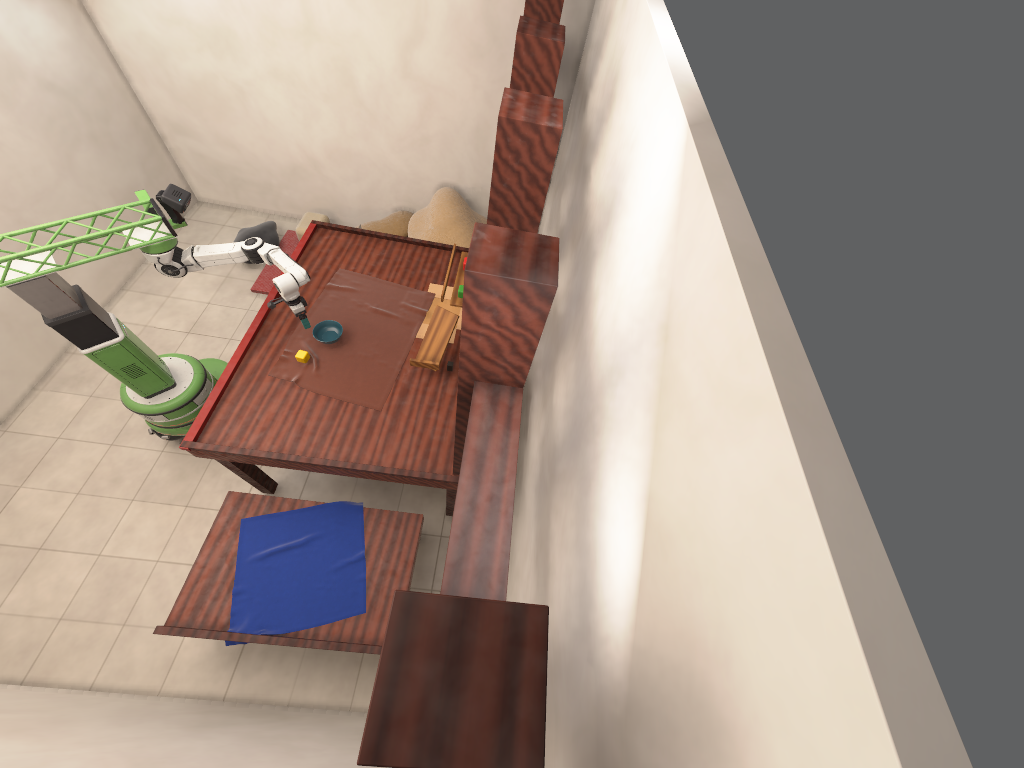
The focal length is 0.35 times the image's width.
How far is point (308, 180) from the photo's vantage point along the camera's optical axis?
130.54 inches

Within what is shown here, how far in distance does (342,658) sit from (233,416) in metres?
1.368

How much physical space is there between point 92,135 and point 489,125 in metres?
2.700

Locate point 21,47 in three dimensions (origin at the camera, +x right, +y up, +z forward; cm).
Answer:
(-277.8, 190.6, 217.5)

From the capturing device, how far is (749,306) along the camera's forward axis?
497 millimetres

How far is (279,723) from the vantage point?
1604 mm

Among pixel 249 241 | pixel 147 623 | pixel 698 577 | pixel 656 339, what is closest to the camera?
pixel 698 577

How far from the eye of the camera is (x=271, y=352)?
6.573ft

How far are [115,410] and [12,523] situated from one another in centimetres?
72.6

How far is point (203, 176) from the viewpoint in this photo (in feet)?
11.046

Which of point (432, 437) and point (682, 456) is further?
point (432, 437)

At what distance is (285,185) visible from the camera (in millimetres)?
3373

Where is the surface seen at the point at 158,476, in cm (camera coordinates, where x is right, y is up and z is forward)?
(-214.2, -56.1, 232.7)

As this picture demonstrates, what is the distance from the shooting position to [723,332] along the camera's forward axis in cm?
53.9

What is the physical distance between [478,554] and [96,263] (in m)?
3.751

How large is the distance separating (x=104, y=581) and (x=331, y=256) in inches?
84.35

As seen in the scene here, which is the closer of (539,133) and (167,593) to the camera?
(539,133)

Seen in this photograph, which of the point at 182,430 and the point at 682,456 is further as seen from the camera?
the point at 182,430

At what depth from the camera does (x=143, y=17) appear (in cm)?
246.6

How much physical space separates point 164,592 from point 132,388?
1.093 metres

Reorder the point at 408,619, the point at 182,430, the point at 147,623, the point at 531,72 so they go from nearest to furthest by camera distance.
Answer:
the point at 408,619, the point at 531,72, the point at 147,623, the point at 182,430

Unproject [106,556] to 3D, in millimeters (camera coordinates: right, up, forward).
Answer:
(-2202, -937, 2085)

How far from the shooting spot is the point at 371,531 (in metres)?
1.981
